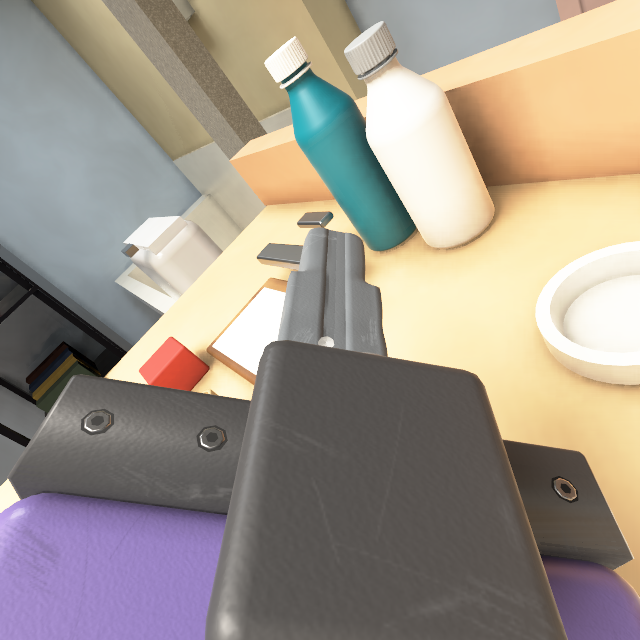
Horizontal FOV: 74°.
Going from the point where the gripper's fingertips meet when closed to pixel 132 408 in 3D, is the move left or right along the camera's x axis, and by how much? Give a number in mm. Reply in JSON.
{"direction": "left", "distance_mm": 34}

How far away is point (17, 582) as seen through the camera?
0.049 metres

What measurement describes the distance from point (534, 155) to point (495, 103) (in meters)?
0.049

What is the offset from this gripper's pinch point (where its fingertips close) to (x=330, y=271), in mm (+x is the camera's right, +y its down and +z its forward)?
(0, 7, -29)

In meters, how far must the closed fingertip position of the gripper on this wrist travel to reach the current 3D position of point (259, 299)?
0.299

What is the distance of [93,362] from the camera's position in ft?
8.460

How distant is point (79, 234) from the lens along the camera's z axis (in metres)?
2.521

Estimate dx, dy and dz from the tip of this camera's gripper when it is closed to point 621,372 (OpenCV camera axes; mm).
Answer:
(131, 45, 31)

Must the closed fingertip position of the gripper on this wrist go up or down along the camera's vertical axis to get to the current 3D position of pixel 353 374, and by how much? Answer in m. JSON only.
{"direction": "down", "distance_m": 0.028}

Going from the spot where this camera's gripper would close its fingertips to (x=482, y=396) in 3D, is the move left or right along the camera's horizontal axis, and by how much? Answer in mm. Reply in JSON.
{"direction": "right", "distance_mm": 18}

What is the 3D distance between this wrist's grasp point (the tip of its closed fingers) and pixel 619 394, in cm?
15.1

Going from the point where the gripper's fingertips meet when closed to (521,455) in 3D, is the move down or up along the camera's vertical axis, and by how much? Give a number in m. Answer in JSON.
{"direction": "down", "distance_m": 0.046}

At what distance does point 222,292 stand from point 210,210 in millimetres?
2343

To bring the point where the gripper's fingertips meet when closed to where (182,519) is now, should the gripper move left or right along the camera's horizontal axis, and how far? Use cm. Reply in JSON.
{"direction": "left", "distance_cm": 2.2}

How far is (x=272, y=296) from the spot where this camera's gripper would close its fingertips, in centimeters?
28.3

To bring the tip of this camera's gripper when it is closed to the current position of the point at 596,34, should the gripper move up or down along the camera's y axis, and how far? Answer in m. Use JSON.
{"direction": "up", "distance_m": 0.143}

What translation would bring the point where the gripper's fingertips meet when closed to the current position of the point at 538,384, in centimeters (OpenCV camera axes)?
(11.1, 5.5, 6.4)

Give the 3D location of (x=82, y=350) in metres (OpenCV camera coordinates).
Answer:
(-1.486, 0.191, 2.643)

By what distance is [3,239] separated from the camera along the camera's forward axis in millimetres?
2325

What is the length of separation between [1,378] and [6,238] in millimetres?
792
